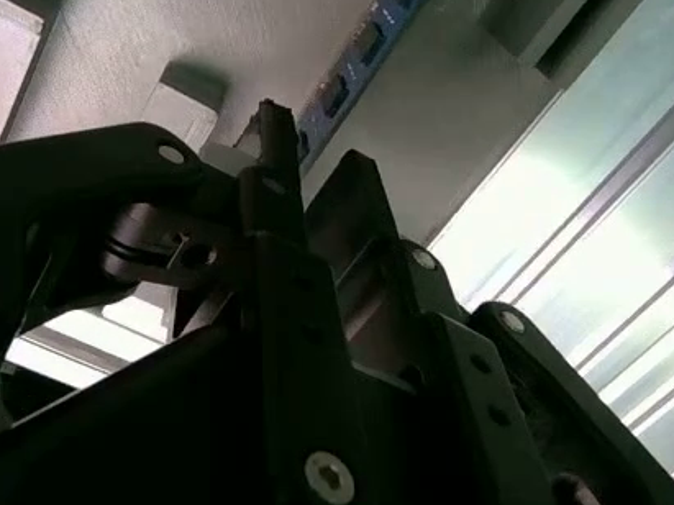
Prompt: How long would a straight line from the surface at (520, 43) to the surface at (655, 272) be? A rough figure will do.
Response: About 11 centimetres apart.

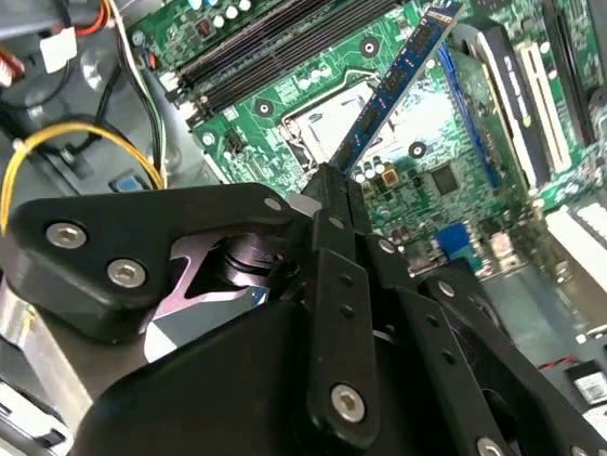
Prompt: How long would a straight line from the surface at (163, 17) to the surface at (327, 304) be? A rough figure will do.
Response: About 23 centimetres apart.

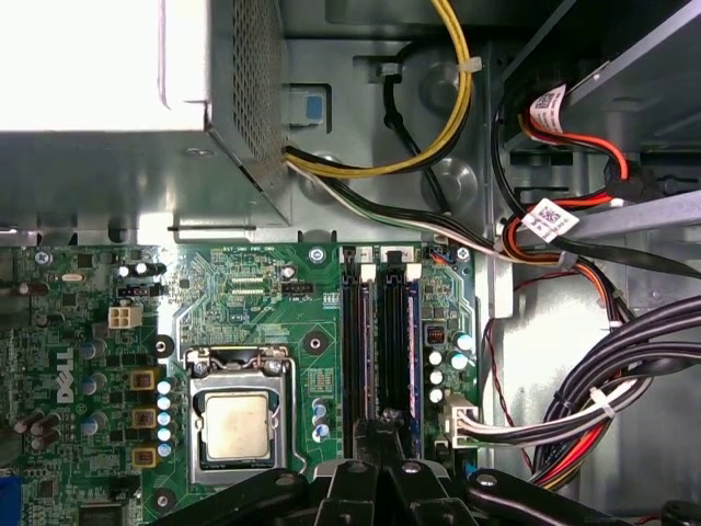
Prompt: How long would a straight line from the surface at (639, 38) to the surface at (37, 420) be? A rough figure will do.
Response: About 28 centimetres apart.

